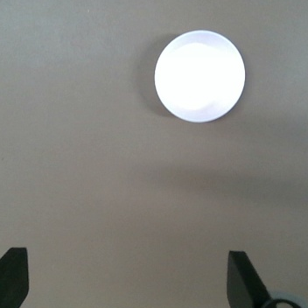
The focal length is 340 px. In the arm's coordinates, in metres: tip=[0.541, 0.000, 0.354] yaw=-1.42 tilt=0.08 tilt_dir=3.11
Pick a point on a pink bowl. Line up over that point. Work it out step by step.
Pink bowl: at (200, 75)
Going straight down, the gripper lands at: (146, 144)
Error right in the picture ≈ 0.077 m
Error up in the picture ≈ 0.099 m
Picture right, in the arm's axes = (cos(yaw), sin(yaw)) = (cos(-1.42), sin(-1.42)) = (0.150, -0.989)
Picture up, in the arm's axes = (-sin(yaw), cos(yaw)) = (0.989, 0.150)
Move = error right · picture right + error up · picture up = 0.077 · (0.150, -0.989) + 0.099 · (0.989, 0.150) = (0.109, -0.061) m
Target = tip + move = (0.541, 0.000) + (0.109, -0.061) = (0.650, -0.061) m
Distance to move = √(0.109² + (-0.061)²) = 0.125 m
Already lined up (within 0.02 m)? 0.125 ≥ 0.02, so no
